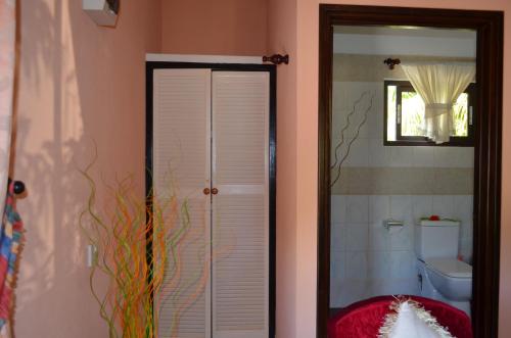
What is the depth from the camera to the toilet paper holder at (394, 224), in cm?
293.6
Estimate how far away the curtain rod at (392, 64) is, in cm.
291.0
